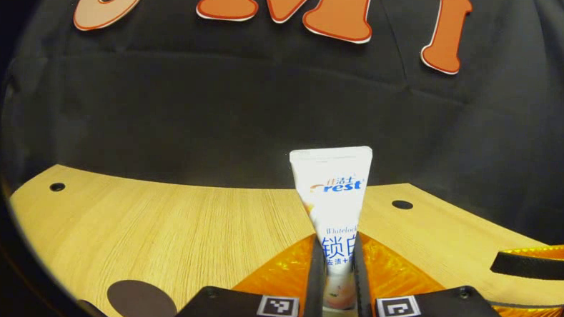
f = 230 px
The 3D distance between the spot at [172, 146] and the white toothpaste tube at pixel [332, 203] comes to 45 cm.
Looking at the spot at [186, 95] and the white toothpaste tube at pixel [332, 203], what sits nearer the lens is the white toothpaste tube at pixel [332, 203].
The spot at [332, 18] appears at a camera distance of 38 cm.
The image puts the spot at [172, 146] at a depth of 47 cm.
